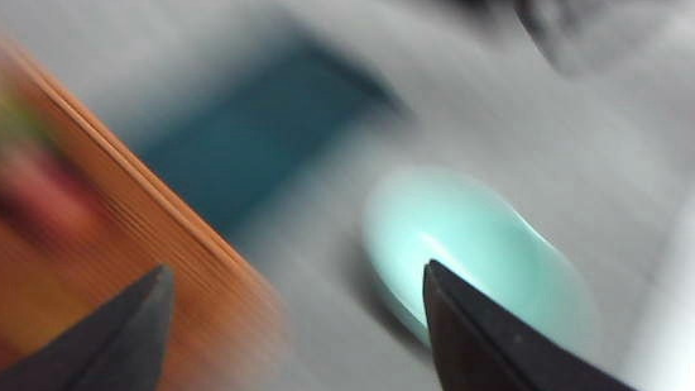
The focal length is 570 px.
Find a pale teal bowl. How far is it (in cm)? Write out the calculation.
Pixel: (474, 256)
Edge pixels: (365, 255), (570, 262)
Size in pixels = sqrt((570 - 365)^2 + (262 - 255)^2) = 205 px
Actual size ≈ 16.8 cm
Distance from the camera = focal length * actual size / size in pixels = 570 * 16.8 / 205 = 46.7 cm
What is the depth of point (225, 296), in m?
0.379
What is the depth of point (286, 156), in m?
0.525
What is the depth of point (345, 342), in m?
0.408
